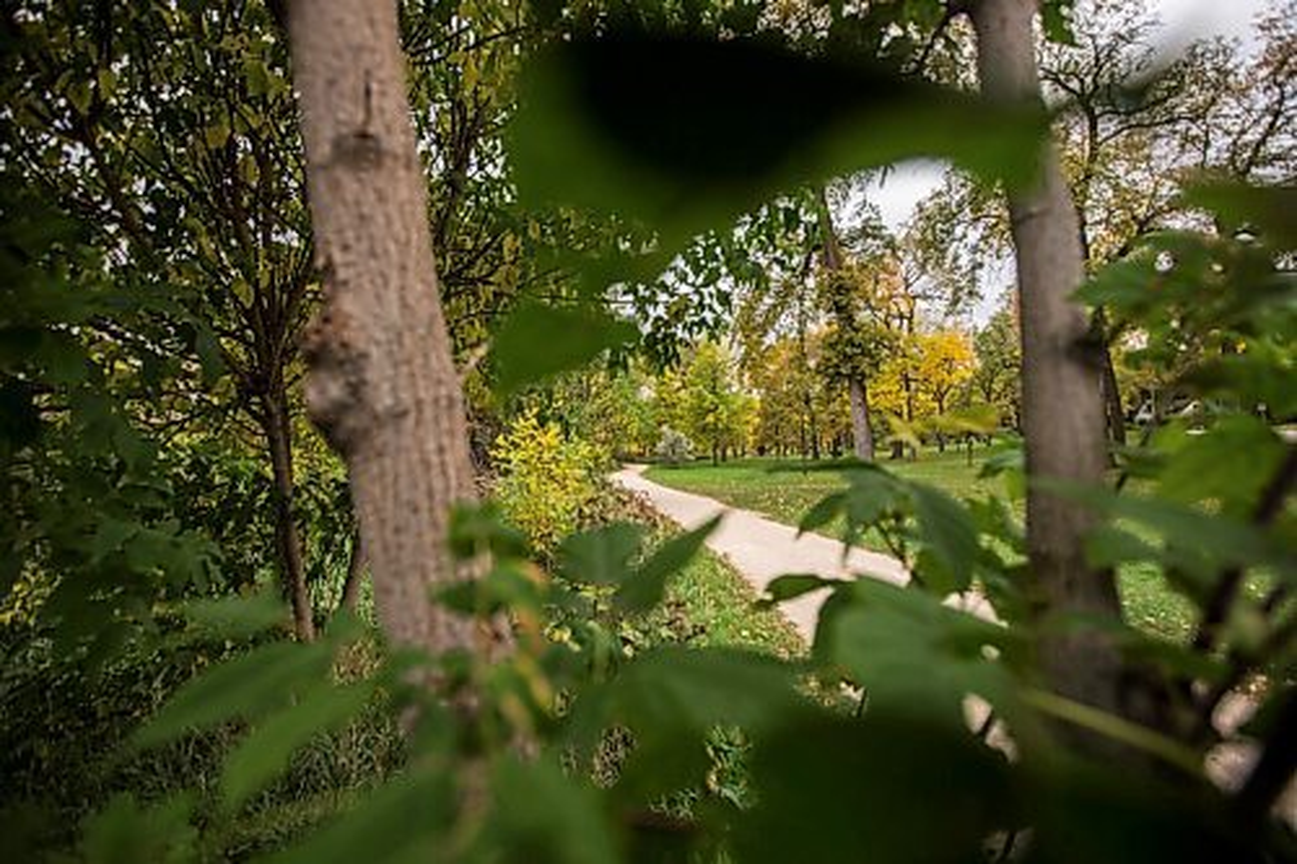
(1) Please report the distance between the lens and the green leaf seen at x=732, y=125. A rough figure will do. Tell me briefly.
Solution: 0.14m from the camera.
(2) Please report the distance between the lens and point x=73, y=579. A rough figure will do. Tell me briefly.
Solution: 0.19m from the camera.
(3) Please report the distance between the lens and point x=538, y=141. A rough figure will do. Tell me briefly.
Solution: 0.14m from the camera.
